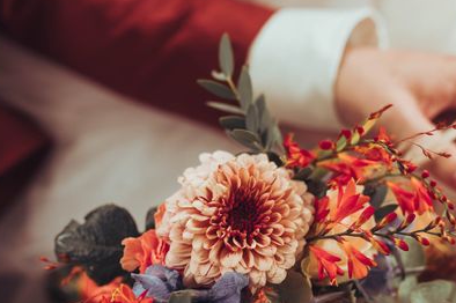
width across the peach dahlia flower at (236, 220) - 3.3 in.
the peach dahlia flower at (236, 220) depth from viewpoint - 23.1 in.
